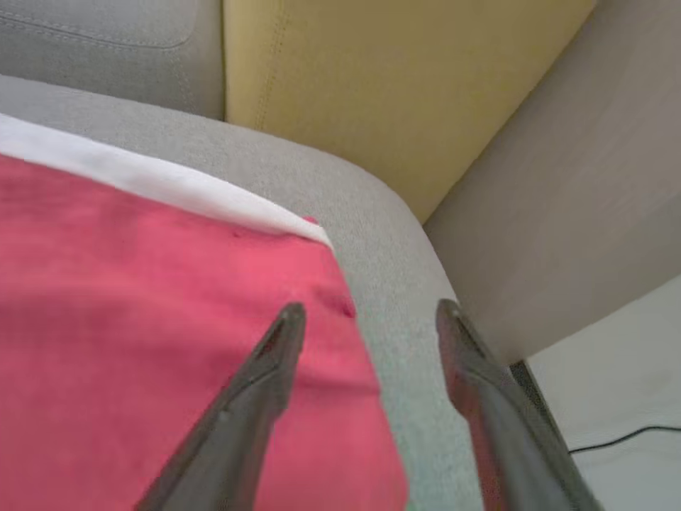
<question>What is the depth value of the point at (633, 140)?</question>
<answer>33.0 centimetres</answer>
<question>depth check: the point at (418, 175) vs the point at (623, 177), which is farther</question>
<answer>The point at (418, 175)</answer>
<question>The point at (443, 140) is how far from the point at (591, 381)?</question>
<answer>46.9 centimetres</answer>
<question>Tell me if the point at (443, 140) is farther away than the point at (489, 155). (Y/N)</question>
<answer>N</answer>
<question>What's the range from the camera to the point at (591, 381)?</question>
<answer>53.2 centimetres</answer>
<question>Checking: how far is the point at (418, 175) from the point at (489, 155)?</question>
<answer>12.4 centimetres</answer>
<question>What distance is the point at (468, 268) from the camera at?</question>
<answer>50.7 centimetres</answer>
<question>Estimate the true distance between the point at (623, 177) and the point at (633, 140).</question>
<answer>3.6 centimetres</answer>
